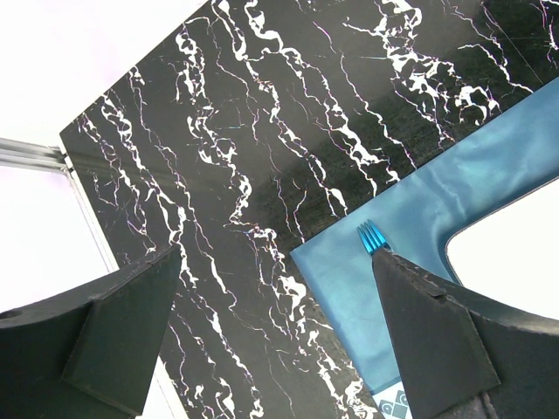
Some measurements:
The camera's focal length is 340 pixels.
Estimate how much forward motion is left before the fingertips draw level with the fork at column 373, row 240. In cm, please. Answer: 15.1
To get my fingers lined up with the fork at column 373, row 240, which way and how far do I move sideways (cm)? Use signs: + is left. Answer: -10.9
